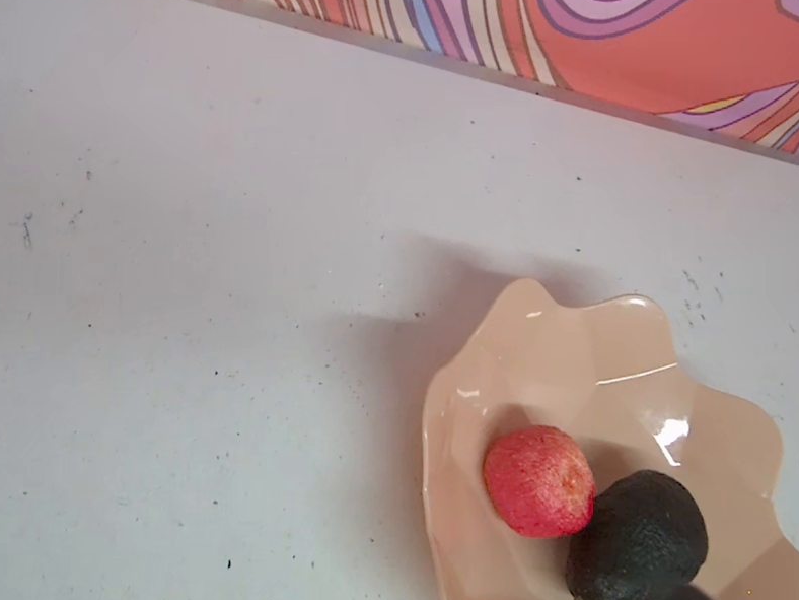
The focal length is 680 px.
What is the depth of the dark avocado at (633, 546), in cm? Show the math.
Actual size ≈ 8.4 cm
Opposite edges: (573, 595), (692, 498)
Size in pixels = √((692 - 573)² + (595 - 498)²) = 154 px
Depth = focal length × actual size / size in pixels = 680 × 8.4 / 154 = 37.1 cm
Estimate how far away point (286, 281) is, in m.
0.424
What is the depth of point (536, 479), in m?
0.359
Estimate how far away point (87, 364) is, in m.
0.359
